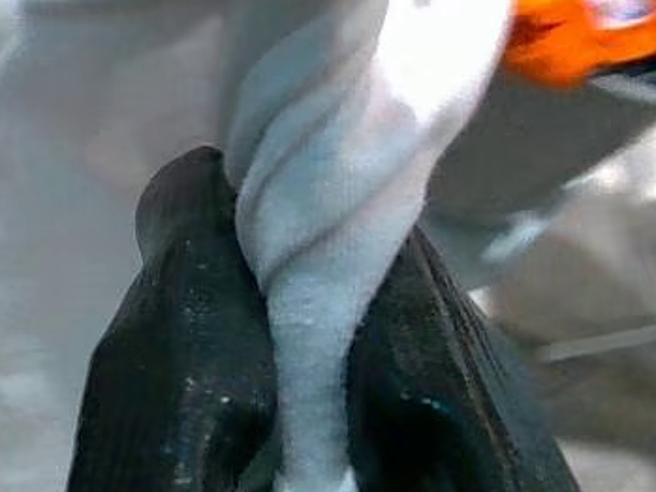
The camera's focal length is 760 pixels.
Compute the norm of the vector from the surface at column 213, row 322 to the surface at column 536, row 59. Answer in centimetres. Round it. Say it as you would aloud.
Answer:
sixty-one centimetres
For this image, determine the depth of the surface at column 260, row 205. Answer in centimetres. Round it. Say it as you would aloud.
Answer:
seven centimetres
Quick one: depth of the surface at column 346, row 192, in centimetres? Round it. Say it as you would aloud.
Answer:
six centimetres
closer one? the surface at column 350, row 293 / the surface at column 536, row 59
Answer:
the surface at column 350, row 293
If you measured from the camera, how much farther would the surface at column 628, row 479 be than the surface at column 350, row 395, in centimetres? Round it. Say it as you would aloud.
Answer:
one hundred ten centimetres
Is the separation between the surface at column 213, row 322 and the camera under 10 centimetres?
Answer:
yes
